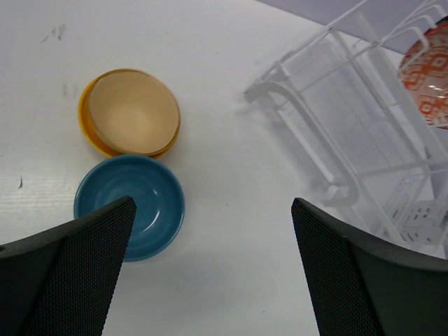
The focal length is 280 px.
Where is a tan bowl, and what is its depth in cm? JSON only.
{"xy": [134, 113], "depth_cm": 38.3}
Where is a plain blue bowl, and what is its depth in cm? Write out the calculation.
Position in the image: (137, 176)
Opposite edges: (93, 168), (173, 238)
Size in pixels = √((173 − 93)² + (238 − 168)²) = 106 px
Real size ≈ 11.6 cm
Distance from the camera = focal length × real size / size in pixels = 280 × 11.6 / 106 = 30.6 cm
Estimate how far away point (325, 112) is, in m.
0.54
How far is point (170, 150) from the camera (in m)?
0.42
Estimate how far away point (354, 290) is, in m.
0.08
